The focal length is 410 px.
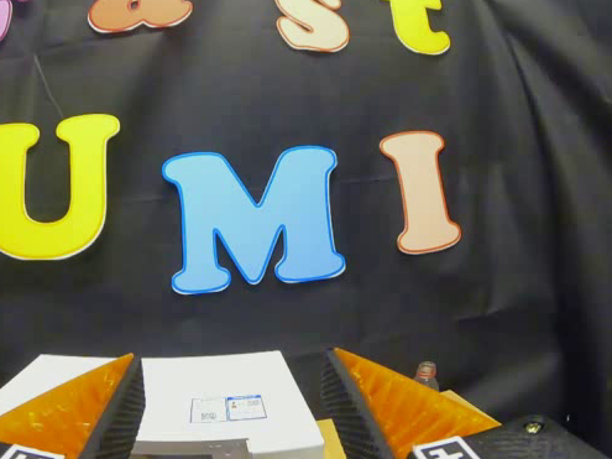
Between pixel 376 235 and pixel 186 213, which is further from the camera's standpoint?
pixel 376 235

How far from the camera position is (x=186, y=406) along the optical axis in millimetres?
435

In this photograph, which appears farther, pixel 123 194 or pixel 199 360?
pixel 123 194

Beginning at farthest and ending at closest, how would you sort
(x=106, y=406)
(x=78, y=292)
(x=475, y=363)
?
(x=475, y=363) → (x=78, y=292) → (x=106, y=406)

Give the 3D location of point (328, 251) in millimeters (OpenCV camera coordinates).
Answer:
(46, 52, 813)

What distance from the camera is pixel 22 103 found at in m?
0.615

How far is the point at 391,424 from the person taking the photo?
10.1cm

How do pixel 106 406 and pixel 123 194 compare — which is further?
pixel 123 194

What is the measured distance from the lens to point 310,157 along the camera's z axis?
2.641 ft

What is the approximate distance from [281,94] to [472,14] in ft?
2.354

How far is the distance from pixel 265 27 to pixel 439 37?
1.599ft

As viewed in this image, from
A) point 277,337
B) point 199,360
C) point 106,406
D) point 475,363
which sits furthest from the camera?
point 475,363

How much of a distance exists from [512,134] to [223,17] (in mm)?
794

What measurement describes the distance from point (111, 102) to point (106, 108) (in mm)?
18

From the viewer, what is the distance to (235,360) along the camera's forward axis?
0.594 meters

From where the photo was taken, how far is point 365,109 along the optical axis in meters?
0.847

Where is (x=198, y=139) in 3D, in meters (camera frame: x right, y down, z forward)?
(-0.207, -0.199, 0.735)

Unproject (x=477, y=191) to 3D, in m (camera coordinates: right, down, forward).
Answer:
(0.433, -0.095, 0.921)

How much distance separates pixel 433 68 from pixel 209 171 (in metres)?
0.644

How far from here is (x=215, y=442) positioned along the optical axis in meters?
0.362

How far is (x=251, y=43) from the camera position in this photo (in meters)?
0.765

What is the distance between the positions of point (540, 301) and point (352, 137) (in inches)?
27.78

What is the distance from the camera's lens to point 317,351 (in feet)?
2.628
